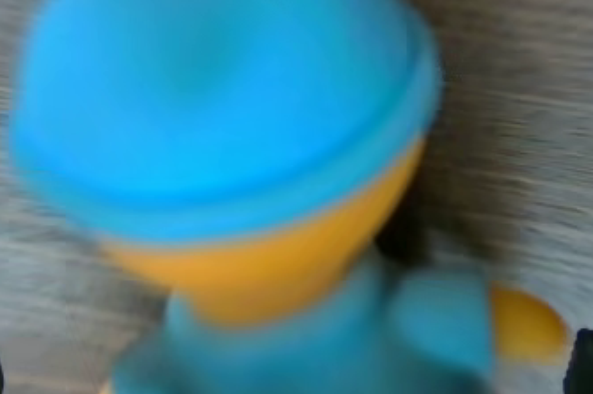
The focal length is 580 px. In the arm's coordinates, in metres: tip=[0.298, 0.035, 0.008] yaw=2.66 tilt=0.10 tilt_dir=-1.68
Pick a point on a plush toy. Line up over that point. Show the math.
Plush toy: pixel (228, 93)
Where the gripper would land: (286, 355)
Gap right in the image ≈ -0.006 m
Gap up in the image ≈ 0.050 m
Image right, in the arm's axes = (cos(yaw), sin(yaw)) = (cos(2.66), sin(2.66)) = (-0.886, 0.463)
Image up, in the arm's axes = (-sin(yaw), cos(yaw)) = (-0.463, -0.886)
Move = gap right × image right + gap up × image up = -0.006 × (-0.886, 0.463) + 0.050 × (-0.463, -0.886) = (-0.018, -0.047) m
New position = tip + move = (0.298, 0.035) + (-0.018, -0.047) = (0.280, -0.012) m
Length of the move = √((-0.018)² + (-0.047)²) = 0.050 m
Lined up before the move (within 0.02 m)? 0.050 ≥ 0.02, so no
